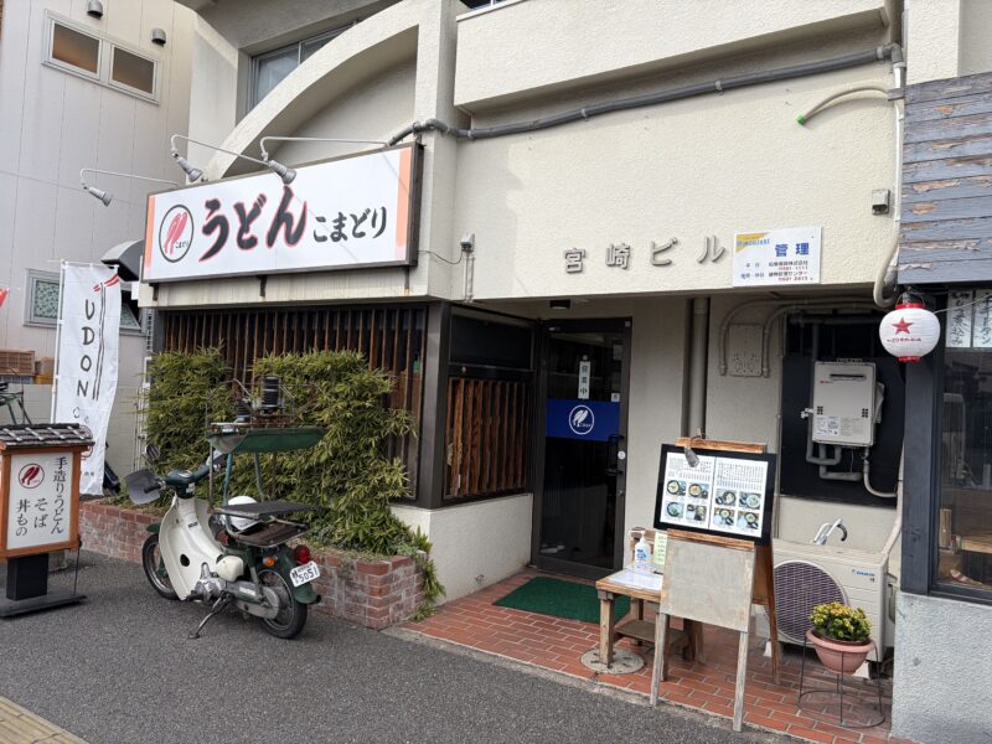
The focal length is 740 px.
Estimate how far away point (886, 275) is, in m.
3.60
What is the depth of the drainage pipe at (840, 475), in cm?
473.4
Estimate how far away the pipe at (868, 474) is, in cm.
460.8
